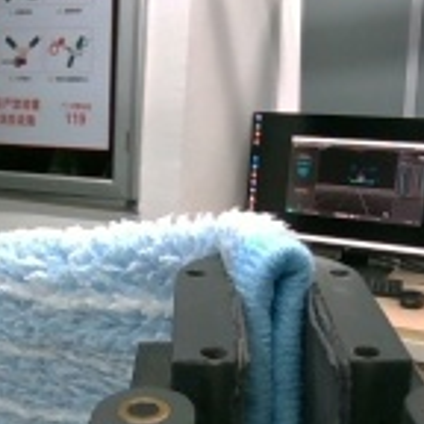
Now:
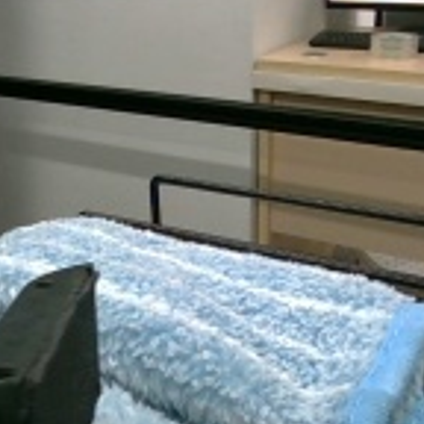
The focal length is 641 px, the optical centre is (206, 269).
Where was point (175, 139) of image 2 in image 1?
hidden
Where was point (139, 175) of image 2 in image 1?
hidden
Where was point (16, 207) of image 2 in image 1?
out of view
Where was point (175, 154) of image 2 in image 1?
hidden
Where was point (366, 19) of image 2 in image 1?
hidden
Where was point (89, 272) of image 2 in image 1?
moved
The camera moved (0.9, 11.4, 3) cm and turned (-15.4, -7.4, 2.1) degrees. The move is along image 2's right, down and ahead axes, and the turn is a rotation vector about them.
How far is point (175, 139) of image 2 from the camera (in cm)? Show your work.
In image 1: hidden, so can't triangulate
Depth by eye: about 162.6 cm
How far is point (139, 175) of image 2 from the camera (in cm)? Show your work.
In image 1: hidden, so can't triangulate
Depth by eye: about 172.9 cm
